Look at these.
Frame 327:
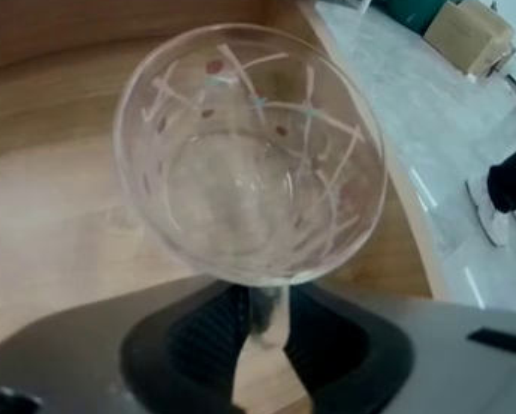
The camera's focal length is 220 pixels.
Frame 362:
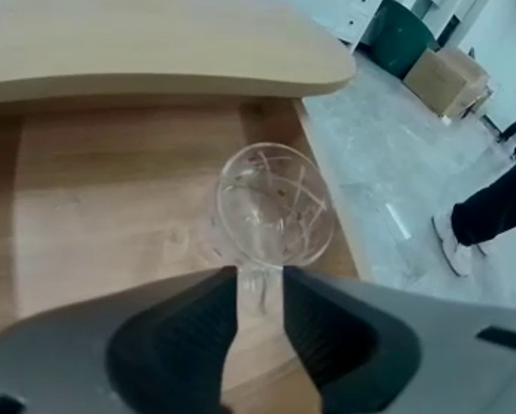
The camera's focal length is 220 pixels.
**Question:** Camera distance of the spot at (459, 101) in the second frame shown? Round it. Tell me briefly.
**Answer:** The depth is 1.70 meters.

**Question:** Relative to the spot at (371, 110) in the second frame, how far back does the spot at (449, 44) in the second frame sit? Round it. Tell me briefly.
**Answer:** 1.32 meters more distance.

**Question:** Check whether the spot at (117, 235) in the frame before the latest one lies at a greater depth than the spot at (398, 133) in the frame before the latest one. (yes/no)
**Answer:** No.

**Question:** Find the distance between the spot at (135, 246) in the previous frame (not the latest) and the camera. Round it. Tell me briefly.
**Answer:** The depth is 0.12 meters.

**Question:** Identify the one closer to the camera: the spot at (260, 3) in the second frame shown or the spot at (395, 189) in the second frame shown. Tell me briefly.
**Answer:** It looks like the spot at (260, 3) in the second frame shown is nearer.

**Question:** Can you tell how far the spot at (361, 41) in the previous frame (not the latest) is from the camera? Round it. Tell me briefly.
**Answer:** Estimated at 1.07 meters.

